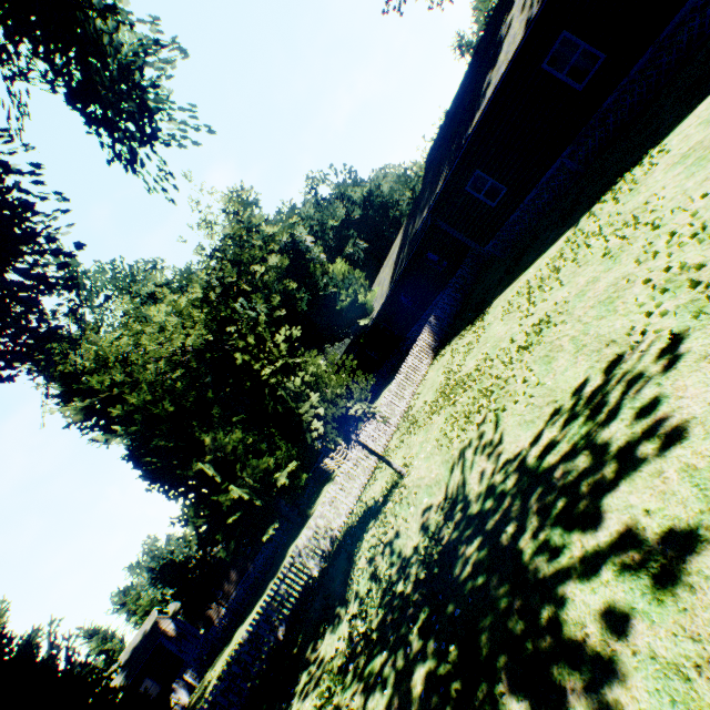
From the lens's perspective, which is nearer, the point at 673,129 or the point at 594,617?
the point at 594,617

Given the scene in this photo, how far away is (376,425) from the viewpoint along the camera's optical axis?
1617 centimetres

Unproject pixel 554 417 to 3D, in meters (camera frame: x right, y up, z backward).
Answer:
(3.28, -1.03, -5.84)

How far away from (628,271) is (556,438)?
11.0 feet

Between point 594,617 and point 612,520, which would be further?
point 612,520

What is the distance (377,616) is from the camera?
7.54 m

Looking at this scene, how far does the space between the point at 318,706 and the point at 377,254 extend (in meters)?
46.4

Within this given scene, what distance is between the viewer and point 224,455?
25281mm

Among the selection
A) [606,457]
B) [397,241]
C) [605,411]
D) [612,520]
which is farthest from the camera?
[397,241]

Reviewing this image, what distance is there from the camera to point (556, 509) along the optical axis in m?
4.47

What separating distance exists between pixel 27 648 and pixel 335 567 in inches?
680

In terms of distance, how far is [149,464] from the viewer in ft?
85.7

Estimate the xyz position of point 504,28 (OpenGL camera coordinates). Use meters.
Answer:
(5.50, 12.04, -13.09)

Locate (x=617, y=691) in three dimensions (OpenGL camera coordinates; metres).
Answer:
(1.99, -2.56, -2.70)

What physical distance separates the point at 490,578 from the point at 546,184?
15.4m

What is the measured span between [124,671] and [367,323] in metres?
36.5

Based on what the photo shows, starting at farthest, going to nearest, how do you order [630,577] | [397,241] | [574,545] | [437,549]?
[397,241] → [437,549] → [574,545] → [630,577]

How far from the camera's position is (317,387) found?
10.3 m

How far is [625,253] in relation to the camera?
22.1 ft

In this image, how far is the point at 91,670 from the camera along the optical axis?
17781mm

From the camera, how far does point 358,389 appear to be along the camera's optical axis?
10.9 meters

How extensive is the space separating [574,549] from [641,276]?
14.6ft

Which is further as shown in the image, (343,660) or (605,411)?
(343,660)
